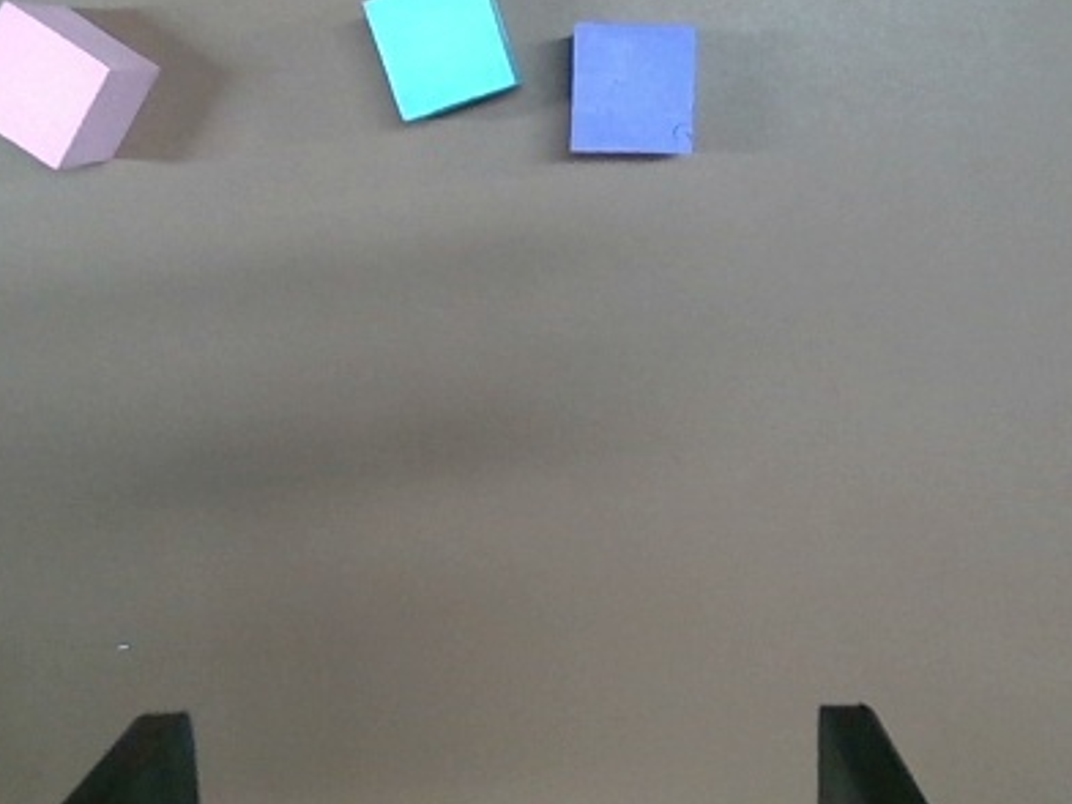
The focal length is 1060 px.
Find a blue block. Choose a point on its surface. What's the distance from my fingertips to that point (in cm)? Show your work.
Where the fingertips would meet: at (511, 723), depth ≈ 16.4 cm
Blue block: at (438, 25), depth ≈ 50.9 cm
Ahead = object depth - fingertip depth = 50.9 - 16.4 = 34.5 cm
Right of the fingertips ≈ -5.8 cm
Down from the fingertips ≈ -21.0 cm
Distance = √(ahead² + right² + down²) = √(34.5² + (-5.8)² + (-21.0)²) = 40.8 cm
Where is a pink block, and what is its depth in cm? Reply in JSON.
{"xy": [47, 80], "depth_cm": 51.6}
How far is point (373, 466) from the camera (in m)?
0.622
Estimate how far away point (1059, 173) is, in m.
0.566
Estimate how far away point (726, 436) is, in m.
0.608
